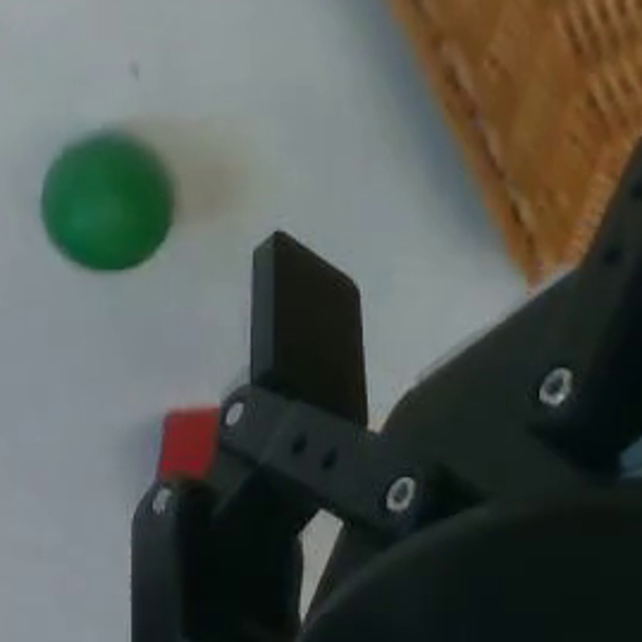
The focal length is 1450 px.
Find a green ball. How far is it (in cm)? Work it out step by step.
Position in the image: (106, 204)
Opposite edges: (107, 134), (107, 270)
Span in pixels = 270 - 134 = 136 px
Physical span ≈ 4.3 cm
Distance = focal length * physical span / span in pixels = 1450 * 4.3 / 136 = 45.8 cm
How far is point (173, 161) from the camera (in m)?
0.48
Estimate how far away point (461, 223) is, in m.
0.50
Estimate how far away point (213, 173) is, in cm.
48.5
